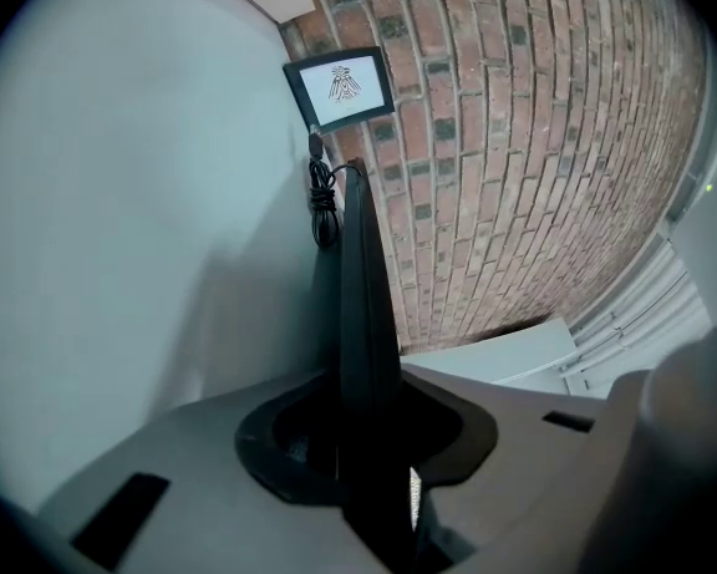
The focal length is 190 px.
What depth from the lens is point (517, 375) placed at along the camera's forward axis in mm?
862

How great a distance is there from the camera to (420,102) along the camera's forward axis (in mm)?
234

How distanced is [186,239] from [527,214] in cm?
68.4

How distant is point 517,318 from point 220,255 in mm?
1412

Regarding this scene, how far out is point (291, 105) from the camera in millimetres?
170

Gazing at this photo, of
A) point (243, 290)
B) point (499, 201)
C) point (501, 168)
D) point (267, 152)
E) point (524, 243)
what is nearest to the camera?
point (243, 290)

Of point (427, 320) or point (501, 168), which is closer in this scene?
point (501, 168)

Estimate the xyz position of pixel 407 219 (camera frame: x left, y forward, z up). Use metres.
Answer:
(-0.122, 0.439, 0.166)

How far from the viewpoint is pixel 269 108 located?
12.5cm

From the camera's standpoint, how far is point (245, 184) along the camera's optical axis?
10.3 cm

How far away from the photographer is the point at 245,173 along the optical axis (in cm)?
10.3

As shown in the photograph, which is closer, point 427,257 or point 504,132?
point 504,132

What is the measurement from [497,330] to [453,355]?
39.5 centimetres

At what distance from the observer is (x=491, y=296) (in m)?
0.754

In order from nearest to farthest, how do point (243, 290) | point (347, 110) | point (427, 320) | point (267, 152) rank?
point (243, 290) < point (267, 152) < point (347, 110) < point (427, 320)

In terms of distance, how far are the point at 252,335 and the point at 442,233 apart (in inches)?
19.97

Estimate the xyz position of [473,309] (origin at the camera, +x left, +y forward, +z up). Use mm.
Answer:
(-560, 836, -115)

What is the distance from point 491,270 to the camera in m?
0.608

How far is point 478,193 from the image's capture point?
37.5cm

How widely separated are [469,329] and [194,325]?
125.8 cm

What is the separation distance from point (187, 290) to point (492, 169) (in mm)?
525

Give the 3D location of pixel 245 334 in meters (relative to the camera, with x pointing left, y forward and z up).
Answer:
(0.058, 0.088, -0.025)

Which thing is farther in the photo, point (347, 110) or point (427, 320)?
point (427, 320)
